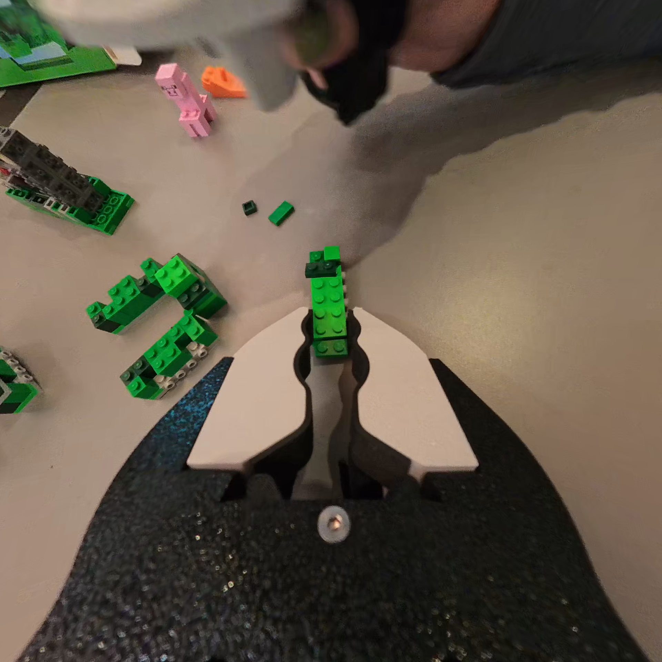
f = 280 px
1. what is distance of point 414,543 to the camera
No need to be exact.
About 5 centimeters
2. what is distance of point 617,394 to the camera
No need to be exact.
About 12 centimeters
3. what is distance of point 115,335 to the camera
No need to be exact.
About 17 centimeters
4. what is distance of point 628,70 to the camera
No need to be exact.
About 16 centimeters
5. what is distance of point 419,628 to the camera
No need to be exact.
About 4 centimeters
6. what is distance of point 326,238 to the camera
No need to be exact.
About 17 centimeters
